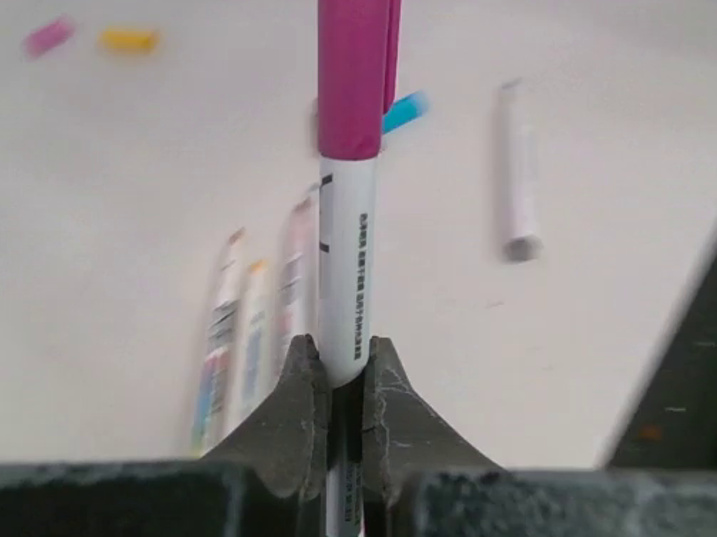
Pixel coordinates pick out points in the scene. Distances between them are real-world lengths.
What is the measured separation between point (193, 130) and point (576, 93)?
22.2cm

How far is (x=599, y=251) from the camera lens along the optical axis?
0.281 meters

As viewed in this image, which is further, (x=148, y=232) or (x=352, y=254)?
(x=148, y=232)

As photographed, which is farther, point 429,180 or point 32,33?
point 32,33

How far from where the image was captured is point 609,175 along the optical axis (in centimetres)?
30.0

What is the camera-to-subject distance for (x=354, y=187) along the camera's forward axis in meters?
0.104

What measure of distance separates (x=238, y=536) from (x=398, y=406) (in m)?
0.067

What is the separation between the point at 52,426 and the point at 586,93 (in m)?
0.320

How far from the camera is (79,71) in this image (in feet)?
1.395

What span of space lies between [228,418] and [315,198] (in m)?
0.119

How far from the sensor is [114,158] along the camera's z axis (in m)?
0.374

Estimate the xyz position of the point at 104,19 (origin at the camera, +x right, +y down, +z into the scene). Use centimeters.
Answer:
(-18.7, -18.4, 45.1)

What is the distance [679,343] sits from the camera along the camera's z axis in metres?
0.259

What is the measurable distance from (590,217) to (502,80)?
10.2 cm

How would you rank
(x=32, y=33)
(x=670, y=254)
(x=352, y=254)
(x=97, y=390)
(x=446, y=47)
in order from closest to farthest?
(x=352, y=254), (x=670, y=254), (x=97, y=390), (x=446, y=47), (x=32, y=33)

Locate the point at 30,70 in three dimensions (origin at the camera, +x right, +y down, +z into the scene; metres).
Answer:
(-0.235, -0.142, 0.437)

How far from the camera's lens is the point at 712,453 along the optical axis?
235 millimetres

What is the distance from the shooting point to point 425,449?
0.080m

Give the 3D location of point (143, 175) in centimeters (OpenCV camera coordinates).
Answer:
(-12.7, -5.5, 36.2)

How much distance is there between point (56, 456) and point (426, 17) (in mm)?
321

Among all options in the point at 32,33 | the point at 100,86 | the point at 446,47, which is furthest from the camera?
the point at 32,33

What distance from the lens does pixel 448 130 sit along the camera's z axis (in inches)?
13.16

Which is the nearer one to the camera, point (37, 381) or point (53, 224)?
point (37, 381)
